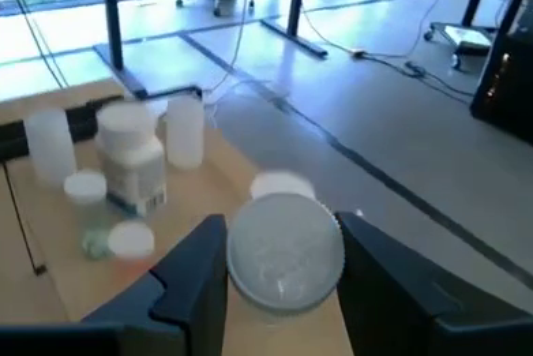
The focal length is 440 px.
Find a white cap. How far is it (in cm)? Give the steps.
Pixel: (86, 182)
Edges: (64, 187), (105, 187)
Size in pixels = 105 − 64 = 41 px
Physical size ≈ 2.5 cm
Distance = focal length × physical size ÷ size in pixels = 440 × 2.5 ÷ 41 = 26.8 cm
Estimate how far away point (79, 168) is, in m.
0.394
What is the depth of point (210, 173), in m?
0.404
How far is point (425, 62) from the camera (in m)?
3.164
